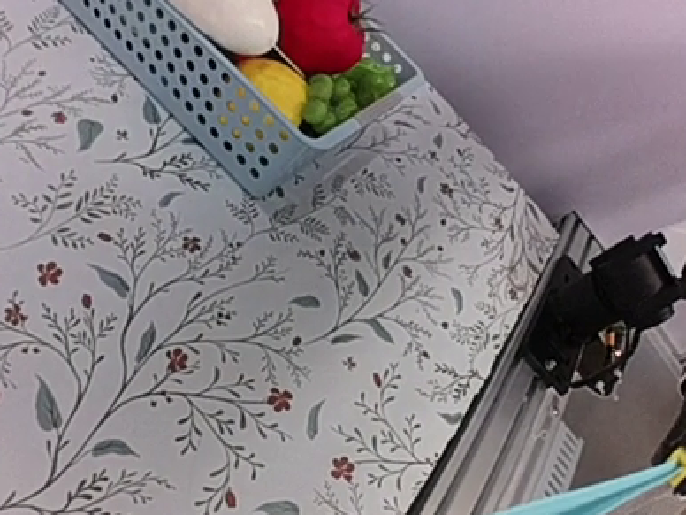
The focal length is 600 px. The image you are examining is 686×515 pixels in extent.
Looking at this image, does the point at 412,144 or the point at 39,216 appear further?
the point at 412,144

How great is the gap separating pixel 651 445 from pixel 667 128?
385 mm

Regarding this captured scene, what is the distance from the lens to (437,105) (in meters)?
0.71

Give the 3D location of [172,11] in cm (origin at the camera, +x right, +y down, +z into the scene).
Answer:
(-12.0, -17.7, 39.6)

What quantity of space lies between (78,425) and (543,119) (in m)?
0.65

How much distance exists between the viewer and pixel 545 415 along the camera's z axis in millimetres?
537

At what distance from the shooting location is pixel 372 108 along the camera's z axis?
465 millimetres

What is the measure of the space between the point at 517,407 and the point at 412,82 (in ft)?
1.01

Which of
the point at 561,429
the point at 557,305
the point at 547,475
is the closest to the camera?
the point at 547,475

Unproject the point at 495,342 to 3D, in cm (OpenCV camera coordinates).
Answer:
(14.3, 7.8, 54.8)

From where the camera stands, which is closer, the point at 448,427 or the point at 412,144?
the point at 448,427

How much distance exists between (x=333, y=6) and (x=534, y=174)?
1.466ft

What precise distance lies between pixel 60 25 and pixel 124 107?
0.336 feet

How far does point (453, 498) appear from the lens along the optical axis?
0.43 meters

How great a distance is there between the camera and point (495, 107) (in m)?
0.76

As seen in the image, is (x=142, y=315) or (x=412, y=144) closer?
(x=142, y=315)

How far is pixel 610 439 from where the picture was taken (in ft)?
1.92

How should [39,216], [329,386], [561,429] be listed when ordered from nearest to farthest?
[39,216] → [329,386] → [561,429]

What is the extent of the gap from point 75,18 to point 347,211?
292 mm

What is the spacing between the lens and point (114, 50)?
0.45 m

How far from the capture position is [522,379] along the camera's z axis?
543 millimetres

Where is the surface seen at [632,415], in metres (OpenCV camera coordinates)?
(0.341, 0.179, 0.635)

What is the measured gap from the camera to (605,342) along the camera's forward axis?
2.183 ft
